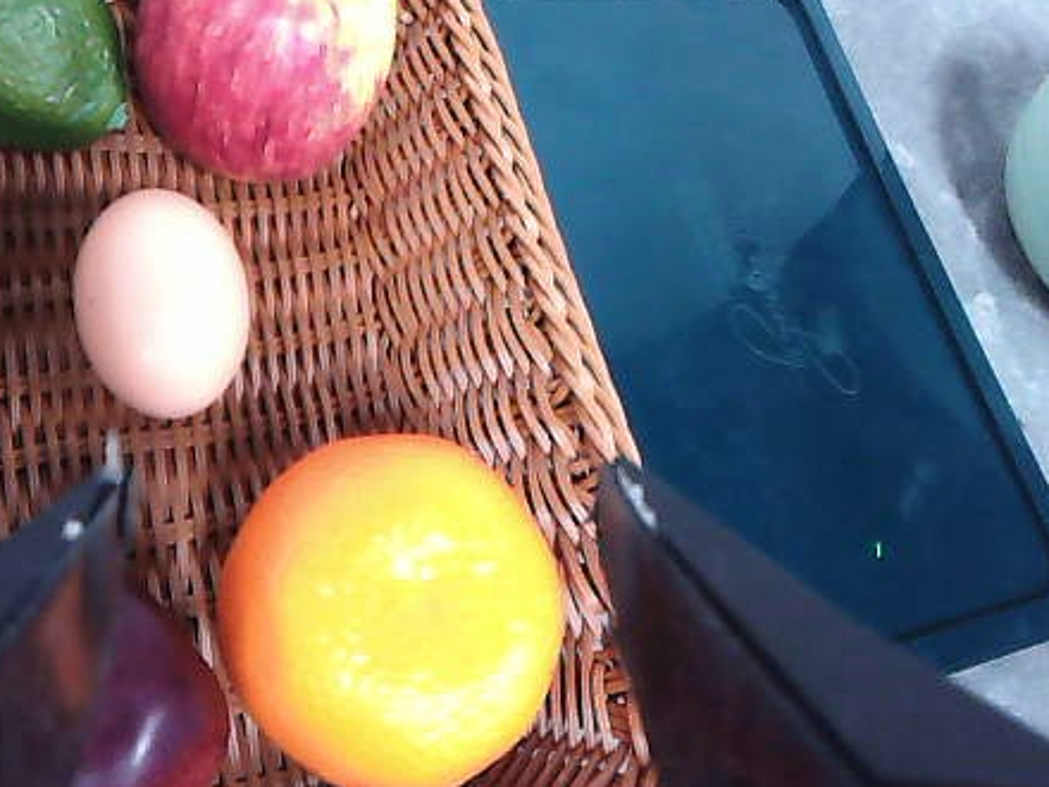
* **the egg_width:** 4.3 cm
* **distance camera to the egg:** 26.1 cm
